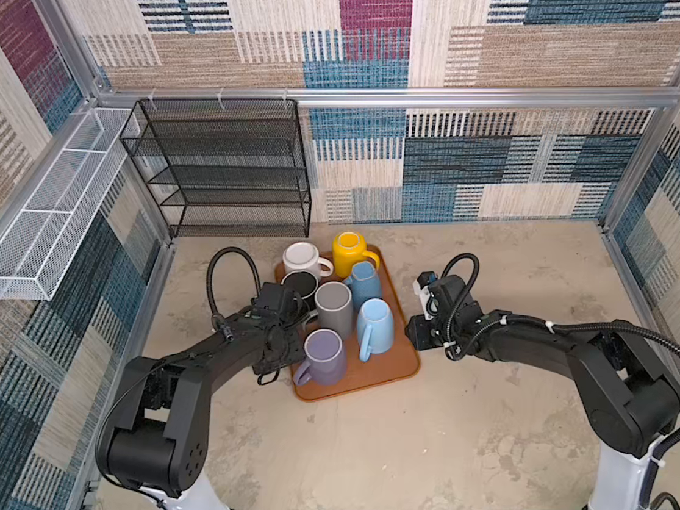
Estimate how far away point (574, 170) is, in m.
1.16
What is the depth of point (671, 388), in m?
0.53
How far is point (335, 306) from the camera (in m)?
0.93
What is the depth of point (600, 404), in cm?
51.9
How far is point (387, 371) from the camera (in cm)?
96.8
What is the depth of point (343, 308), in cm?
93.1
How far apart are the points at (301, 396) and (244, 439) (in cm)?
13.2
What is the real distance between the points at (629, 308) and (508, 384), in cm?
36.7
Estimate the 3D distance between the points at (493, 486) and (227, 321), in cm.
54.9
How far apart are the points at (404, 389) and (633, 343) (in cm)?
50.0
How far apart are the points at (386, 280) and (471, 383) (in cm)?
31.2
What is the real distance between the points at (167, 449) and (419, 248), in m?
0.83
